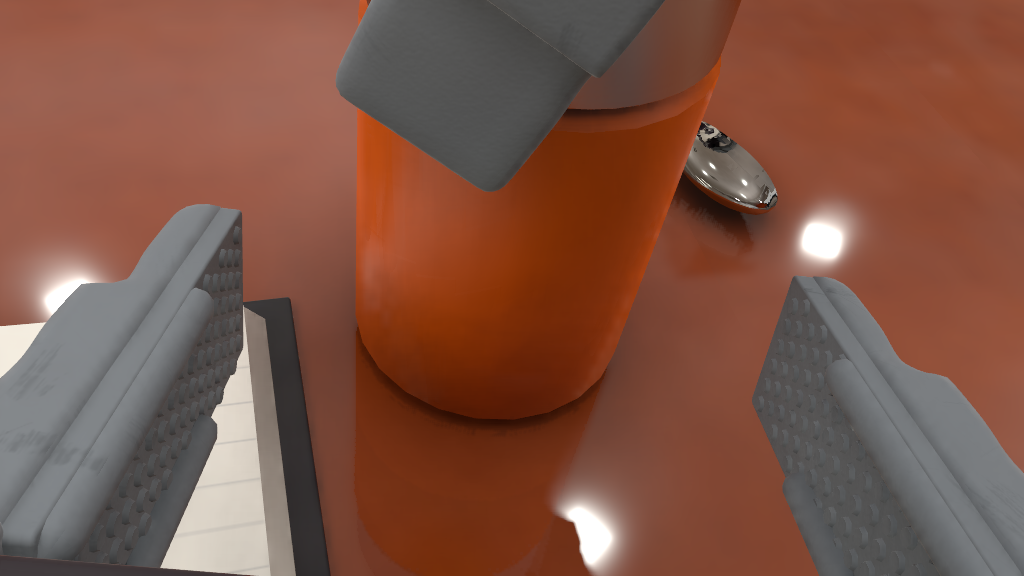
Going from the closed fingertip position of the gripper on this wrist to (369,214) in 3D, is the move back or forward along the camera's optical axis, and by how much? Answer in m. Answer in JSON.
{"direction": "forward", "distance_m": 0.031}

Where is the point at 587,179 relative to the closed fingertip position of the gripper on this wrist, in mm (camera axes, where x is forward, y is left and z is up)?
(1, -13, 24)

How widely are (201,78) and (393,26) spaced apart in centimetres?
20.5

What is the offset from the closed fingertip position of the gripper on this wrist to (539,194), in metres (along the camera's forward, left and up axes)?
(0.002, -0.005, 0.021)

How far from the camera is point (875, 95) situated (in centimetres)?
34.2

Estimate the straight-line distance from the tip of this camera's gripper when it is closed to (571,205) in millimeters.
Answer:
23

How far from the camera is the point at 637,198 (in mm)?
165

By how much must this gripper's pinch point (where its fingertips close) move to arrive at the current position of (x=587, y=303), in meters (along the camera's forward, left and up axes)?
(0.031, -0.016, 0.001)

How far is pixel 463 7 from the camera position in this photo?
0.342ft

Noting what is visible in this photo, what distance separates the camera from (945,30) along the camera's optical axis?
38.8 centimetres

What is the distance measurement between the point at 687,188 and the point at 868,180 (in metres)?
0.070

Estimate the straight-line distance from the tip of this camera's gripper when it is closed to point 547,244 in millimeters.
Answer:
19

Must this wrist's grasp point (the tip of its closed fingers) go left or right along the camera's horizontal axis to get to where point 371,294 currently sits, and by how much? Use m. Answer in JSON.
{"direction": "left", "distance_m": 0.033}

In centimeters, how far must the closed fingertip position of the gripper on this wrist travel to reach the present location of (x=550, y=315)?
3.0

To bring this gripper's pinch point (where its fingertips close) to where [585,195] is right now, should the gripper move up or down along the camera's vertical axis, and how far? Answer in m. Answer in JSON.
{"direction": "up", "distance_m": 0.021}

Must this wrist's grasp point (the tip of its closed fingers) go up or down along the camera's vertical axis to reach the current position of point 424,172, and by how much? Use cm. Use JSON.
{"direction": "up", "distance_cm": 2.6}

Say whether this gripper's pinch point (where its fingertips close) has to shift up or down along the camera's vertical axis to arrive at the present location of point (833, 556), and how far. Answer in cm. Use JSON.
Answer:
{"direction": "down", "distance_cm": 3.4}

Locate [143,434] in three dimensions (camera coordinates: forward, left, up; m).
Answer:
(0.096, 0.041, -0.016)

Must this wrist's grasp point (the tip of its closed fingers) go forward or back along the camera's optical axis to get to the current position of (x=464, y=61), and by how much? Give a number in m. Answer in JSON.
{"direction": "back", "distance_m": 0.044}

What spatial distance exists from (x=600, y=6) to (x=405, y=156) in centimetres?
7.3
